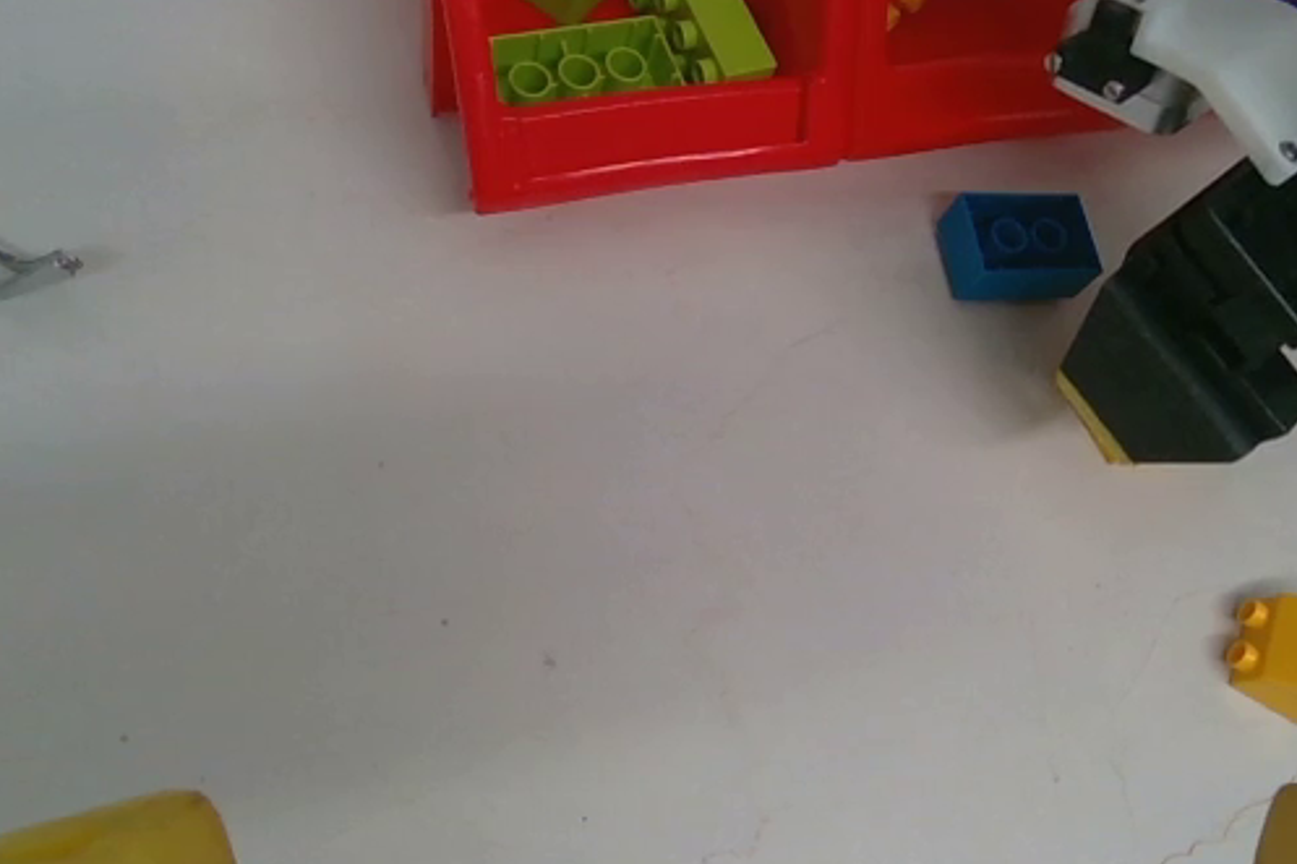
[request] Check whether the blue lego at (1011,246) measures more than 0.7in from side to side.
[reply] yes
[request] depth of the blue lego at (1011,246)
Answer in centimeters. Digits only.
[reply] 35.2
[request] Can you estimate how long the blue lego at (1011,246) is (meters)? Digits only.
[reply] 0.054
